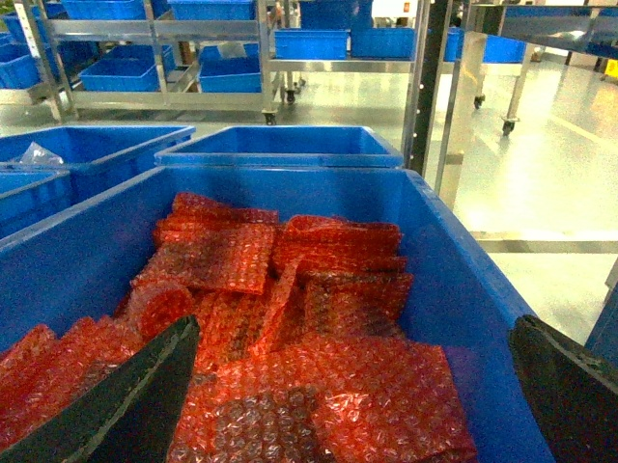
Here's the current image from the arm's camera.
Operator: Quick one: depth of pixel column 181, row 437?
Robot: Approx. 22.0cm.
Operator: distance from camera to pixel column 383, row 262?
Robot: Approx. 43.0cm.
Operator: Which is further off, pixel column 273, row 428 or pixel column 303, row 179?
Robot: Pixel column 303, row 179.
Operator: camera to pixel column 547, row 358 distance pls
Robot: Approx. 8.6cm.
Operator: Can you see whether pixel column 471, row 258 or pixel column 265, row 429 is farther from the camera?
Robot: Pixel column 471, row 258.
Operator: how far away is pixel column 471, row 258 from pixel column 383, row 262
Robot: Approx. 17.6cm.
